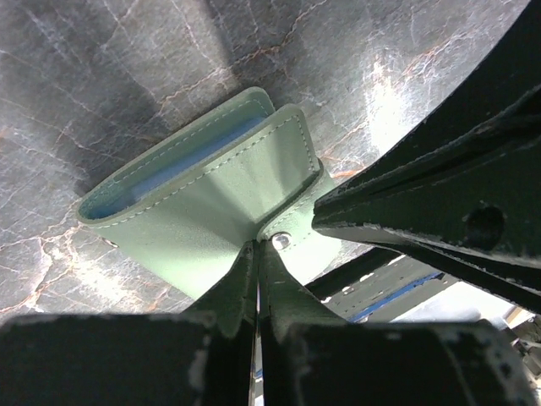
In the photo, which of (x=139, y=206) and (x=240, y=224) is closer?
(x=139, y=206)

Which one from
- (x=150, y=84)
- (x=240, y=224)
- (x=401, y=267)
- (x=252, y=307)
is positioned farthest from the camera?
(x=401, y=267)

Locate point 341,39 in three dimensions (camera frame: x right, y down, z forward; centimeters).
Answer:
(2.4, -5.5, 12.3)

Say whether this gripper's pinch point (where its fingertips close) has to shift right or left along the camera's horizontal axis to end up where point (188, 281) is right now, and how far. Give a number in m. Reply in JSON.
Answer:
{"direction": "left", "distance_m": 0.028}

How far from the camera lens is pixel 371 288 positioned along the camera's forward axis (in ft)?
0.925

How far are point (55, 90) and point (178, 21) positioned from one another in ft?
0.124

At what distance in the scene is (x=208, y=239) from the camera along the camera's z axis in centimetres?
13.4

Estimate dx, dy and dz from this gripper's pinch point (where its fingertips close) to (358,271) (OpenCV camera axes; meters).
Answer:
(0.067, 0.029, 0.109)

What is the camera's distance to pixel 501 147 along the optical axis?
0.064m

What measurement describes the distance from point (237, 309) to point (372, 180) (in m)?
0.050

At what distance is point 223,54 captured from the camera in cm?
11.0

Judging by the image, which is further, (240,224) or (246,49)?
(240,224)

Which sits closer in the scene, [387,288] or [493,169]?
[493,169]

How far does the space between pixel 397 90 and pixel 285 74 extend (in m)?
0.054

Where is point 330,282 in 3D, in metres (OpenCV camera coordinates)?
(0.041, 0.055, 0.254)

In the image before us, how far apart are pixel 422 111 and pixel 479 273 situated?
8.3 centimetres

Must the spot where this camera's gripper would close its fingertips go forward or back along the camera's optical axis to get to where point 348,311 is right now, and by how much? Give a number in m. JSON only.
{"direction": "forward", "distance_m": 0.146}

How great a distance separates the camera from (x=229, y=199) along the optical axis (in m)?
0.126

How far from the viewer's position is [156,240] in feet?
0.407

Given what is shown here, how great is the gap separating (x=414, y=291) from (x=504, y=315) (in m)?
0.337

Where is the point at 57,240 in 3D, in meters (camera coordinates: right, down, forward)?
(-0.077, 0.014, 0.131)

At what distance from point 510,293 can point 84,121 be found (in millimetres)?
133

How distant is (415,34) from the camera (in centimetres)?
13.3

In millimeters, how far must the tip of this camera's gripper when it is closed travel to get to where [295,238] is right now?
17

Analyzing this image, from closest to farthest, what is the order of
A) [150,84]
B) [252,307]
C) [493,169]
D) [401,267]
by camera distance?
[493,169] < [252,307] < [150,84] < [401,267]

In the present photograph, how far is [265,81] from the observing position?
0.398 feet

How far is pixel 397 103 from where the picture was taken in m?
0.155
